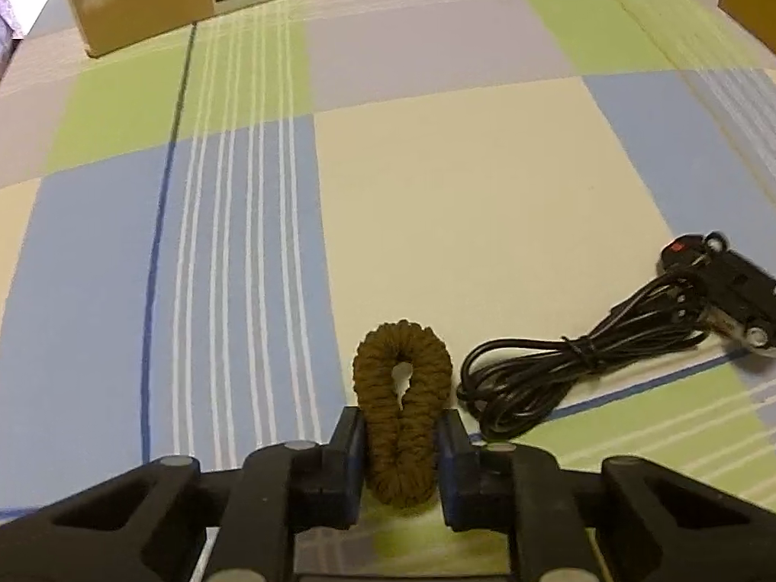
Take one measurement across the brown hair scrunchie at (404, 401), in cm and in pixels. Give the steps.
Physical size ≈ 5.6 cm
Opposite edges: (402, 320), (402, 511)
Size in pixels = 511 − 320 = 191 px
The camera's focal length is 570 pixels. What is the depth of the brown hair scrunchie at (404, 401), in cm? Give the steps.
Depth = focal length × physical size / size in pixels = 570 × 5.6 / 191 = 16.7 cm
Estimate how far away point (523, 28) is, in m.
0.316
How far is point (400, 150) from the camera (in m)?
0.255
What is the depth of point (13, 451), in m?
0.172
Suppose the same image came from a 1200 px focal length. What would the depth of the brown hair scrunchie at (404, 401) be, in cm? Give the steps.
Depth = focal length × physical size / size in pixels = 1200 × 5.6 / 191 = 35.2 cm
